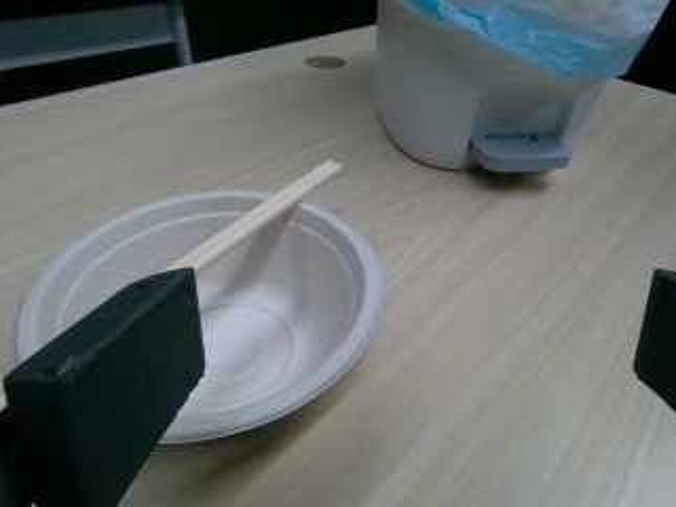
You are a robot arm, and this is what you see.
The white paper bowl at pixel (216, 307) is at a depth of 236 millimetres.
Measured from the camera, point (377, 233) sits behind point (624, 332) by 62 millimetres.
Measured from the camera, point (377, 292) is 183 millimetres away.
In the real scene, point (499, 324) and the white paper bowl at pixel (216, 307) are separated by 144 millimetres, point to point.
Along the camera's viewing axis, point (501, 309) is 238 millimetres out.
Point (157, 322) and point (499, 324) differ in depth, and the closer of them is point (157, 322).
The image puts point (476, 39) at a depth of 270 millimetres.
